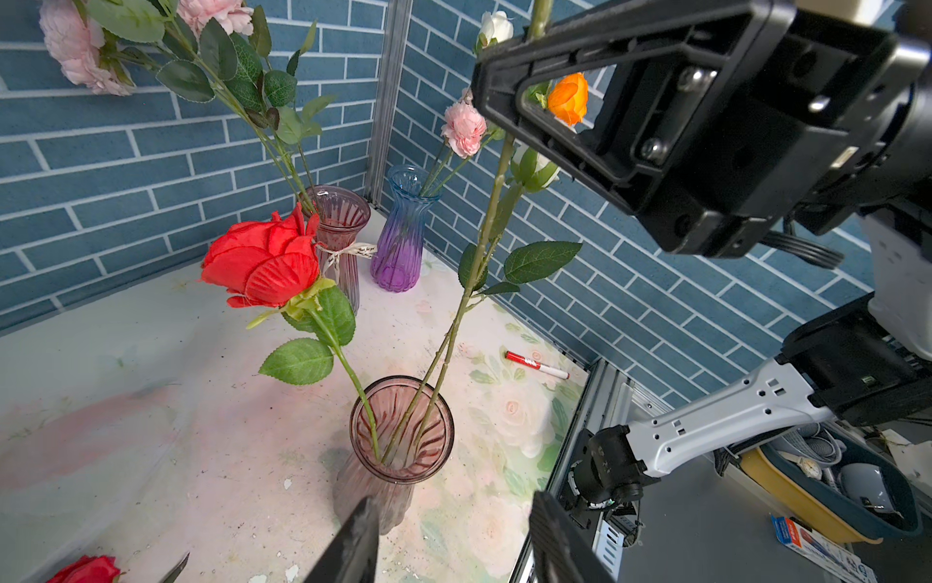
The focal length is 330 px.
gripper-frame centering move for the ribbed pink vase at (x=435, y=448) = 0.015 m left, 0.158 m down
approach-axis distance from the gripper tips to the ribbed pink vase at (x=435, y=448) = 0.168 m
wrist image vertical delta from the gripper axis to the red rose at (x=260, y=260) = 0.032 m up
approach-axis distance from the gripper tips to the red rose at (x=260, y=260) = 0.120 m
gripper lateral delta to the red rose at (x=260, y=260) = 0.108 m left
